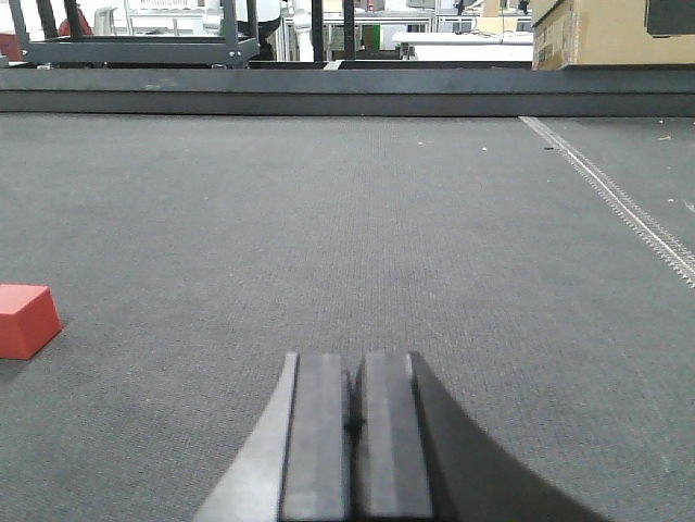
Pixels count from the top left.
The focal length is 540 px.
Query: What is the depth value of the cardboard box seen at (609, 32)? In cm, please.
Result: 85.9 centimeters
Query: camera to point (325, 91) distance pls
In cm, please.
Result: 94.1 centimeters
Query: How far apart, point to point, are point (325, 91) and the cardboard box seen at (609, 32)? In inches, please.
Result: 18.4 inches
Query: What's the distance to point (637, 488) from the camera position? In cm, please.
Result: 24.9 centimeters
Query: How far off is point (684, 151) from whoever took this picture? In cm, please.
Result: 71.7 centimeters
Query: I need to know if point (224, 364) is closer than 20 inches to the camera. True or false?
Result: true
